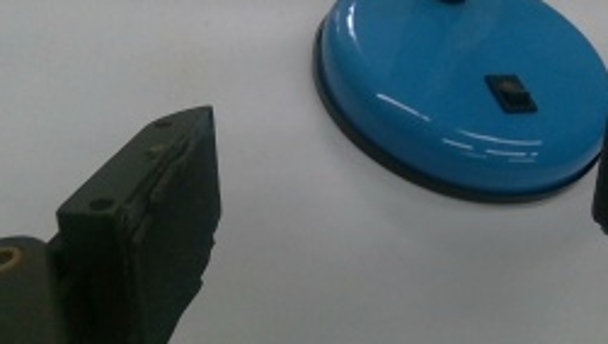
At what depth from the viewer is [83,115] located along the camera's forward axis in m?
0.207

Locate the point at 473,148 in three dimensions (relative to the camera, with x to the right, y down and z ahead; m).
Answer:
(0.065, -0.009, 0.195)

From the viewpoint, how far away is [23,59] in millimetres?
222

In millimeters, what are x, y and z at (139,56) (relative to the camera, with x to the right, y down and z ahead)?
(-71, -50, 231)

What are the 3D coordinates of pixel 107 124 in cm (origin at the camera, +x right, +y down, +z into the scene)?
(-7.4, -1.8, 20.6)

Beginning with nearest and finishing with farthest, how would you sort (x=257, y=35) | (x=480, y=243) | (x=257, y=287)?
(x=257, y=287) < (x=480, y=243) < (x=257, y=35)

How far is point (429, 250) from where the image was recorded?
0.190m

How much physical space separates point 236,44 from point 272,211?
3.63 inches

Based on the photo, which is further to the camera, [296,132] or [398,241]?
[296,132]

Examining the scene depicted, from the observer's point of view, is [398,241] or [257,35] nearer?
[398,241]

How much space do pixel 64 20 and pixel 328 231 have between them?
153 millimetres

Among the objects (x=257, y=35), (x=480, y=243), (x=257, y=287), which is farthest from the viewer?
(x=257, y=35)

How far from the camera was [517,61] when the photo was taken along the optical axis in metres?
0.223

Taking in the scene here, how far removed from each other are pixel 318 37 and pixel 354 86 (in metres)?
0.048

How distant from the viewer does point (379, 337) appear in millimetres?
168

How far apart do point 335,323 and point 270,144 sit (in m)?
0.076

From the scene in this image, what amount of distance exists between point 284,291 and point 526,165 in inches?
4.05

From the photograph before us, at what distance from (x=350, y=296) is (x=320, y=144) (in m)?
0.066

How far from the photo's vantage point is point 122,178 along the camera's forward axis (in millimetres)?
74

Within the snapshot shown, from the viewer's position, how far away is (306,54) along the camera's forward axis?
9.72 inches

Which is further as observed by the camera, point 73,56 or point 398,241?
point 73,56

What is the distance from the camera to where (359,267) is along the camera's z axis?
18.3cm

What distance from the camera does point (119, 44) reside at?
0.234 m
